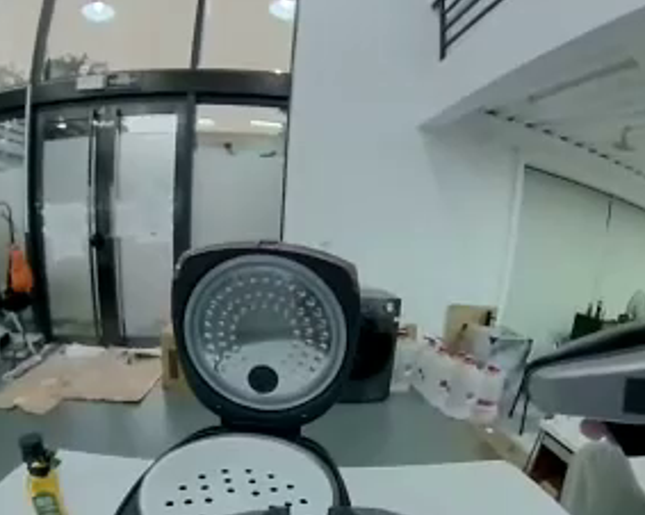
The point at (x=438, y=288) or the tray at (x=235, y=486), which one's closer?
The tray at (x=235, y=486)
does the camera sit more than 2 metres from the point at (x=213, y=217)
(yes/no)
Yes
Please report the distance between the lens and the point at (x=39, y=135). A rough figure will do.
Approx. 2.9 metres
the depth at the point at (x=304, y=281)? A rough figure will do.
Approx. 0.5 metres
